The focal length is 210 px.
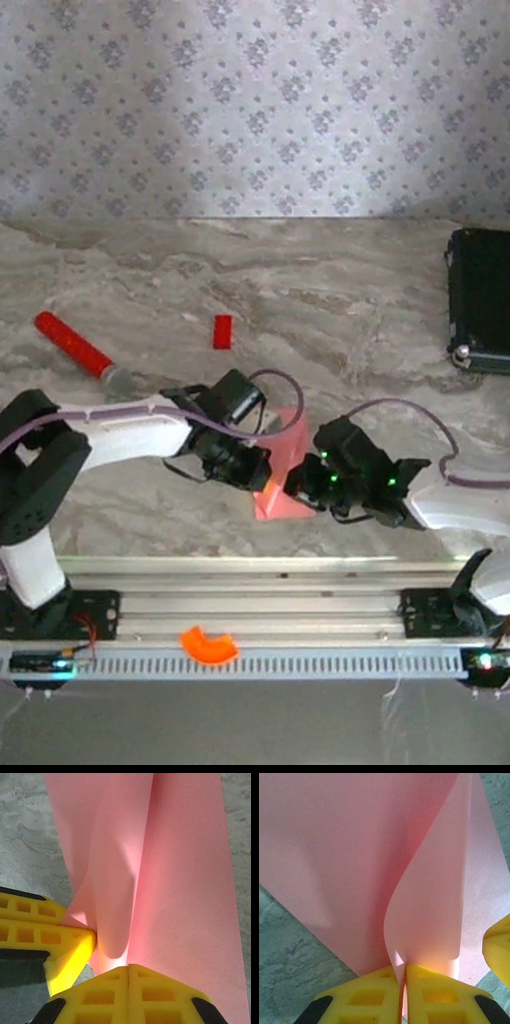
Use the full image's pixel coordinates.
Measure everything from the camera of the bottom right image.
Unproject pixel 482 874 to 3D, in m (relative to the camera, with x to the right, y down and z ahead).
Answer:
(0.051, -0.013, 0.103)

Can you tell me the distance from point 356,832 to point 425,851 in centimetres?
3.0

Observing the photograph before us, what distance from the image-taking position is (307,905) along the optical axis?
7.4cm

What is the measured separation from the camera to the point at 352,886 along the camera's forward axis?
0.079 m

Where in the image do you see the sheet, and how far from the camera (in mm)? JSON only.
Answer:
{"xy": [361, 851], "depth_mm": 76}

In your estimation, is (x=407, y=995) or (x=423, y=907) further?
(x=423, y=907)

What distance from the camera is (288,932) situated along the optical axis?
74 mm

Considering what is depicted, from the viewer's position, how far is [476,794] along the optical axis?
89mm

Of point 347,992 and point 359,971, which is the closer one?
point 347,992

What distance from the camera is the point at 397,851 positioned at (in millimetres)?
82

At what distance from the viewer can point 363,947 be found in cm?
8.7

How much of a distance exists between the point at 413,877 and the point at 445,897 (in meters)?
0.020

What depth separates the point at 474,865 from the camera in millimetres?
99

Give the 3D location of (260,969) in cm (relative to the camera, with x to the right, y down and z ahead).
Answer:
(-4.3, 2.5, 7.4)

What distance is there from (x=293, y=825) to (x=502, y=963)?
0.094 m

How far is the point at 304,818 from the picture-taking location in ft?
0.220
